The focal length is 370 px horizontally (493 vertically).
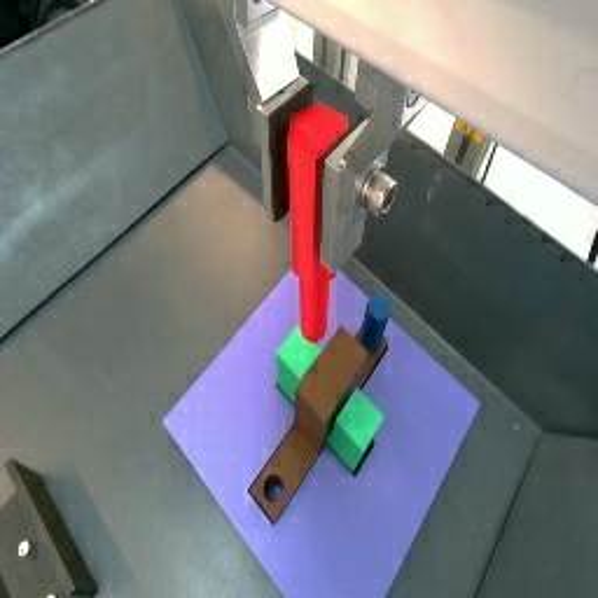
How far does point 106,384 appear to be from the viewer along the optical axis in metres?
0.432

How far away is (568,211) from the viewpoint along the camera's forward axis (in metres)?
0.553

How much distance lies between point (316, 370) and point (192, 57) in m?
0.453

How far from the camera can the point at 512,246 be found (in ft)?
1.154

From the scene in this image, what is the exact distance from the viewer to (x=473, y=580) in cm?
35.8

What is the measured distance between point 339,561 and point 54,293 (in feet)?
1.420

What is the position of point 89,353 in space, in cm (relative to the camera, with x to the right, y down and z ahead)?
(-25.0, 5.1, 44.8)

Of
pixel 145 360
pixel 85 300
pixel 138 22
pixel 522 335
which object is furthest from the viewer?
pixel 138 22

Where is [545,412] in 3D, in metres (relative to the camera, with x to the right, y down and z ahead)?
(0.285, 0.096, 0.406)

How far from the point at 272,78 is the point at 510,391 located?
42.5 centimetres

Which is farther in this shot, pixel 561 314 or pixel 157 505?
pixel 157 505

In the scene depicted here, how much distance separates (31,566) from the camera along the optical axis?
0.350 metres

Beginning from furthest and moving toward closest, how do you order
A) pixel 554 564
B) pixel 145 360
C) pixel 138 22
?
1. pixel 138 22
2. pixel 145 360
3. pixel 554 564

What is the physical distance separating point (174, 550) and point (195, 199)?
0.357 meters

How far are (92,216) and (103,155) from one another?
0.066 m

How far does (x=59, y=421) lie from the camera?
41.3cm

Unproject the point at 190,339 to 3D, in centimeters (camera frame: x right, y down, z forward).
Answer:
(-12.8, 3.9, 45.7)

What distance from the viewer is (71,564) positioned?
0.329 meters

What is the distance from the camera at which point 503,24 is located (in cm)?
5.8

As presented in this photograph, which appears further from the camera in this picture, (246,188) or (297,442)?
(246,188)

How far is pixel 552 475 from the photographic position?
1.226ft

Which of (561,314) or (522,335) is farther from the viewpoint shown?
(522,335)

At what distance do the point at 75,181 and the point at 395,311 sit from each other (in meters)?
0.449
